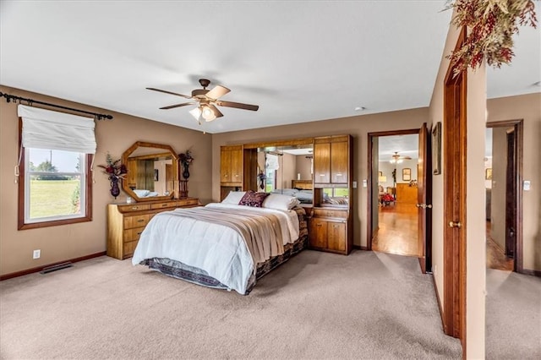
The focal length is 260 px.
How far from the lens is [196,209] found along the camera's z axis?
4383 millimetres

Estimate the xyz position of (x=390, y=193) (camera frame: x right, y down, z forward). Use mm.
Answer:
(5440, 634, 11992)

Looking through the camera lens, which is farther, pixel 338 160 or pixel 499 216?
pixel 338 160

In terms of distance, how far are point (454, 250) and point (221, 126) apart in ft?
15.8

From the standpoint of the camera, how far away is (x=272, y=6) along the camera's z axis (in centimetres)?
183

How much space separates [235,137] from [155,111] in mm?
2121

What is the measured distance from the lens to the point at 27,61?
2.68 meters

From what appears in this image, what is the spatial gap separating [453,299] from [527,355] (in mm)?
1470

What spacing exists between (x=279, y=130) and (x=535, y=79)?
500 centimetres

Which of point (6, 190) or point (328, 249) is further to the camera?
point (328, 249)

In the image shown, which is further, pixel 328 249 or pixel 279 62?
pixel 328 249

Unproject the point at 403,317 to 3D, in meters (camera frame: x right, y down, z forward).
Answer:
(1.24, 1.28, 2.46)

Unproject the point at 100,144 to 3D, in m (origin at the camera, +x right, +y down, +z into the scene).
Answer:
(-2.84, -0.60, 4.39)

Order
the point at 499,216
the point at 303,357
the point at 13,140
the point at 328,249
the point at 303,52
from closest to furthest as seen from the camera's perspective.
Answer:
the point at 499,216
the point at 303,357
the point at 303,52
the point at 13,140
the point at 328,249

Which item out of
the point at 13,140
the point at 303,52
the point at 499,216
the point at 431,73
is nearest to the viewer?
the point at 499,216

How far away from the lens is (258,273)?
332cm

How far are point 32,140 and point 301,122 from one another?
14.2ft

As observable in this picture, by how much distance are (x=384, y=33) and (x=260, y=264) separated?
9.08 feet

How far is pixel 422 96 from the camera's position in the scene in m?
3.75

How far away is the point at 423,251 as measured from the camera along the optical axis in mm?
3590

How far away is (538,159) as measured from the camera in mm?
826

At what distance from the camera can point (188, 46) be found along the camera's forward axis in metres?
2.35

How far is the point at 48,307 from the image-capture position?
2.66 m
